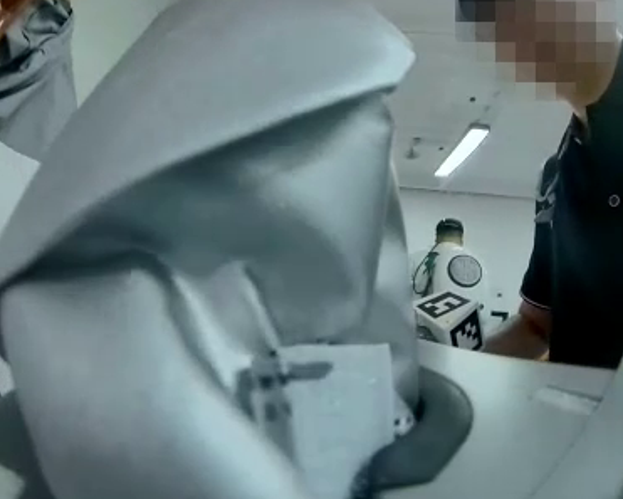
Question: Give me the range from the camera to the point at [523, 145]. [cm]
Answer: Looks like 228 centimeters.

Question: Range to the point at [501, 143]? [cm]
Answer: 235 centimeters, roughly.

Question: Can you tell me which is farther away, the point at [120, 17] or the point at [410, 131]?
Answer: My answer is the point at [410, 131].

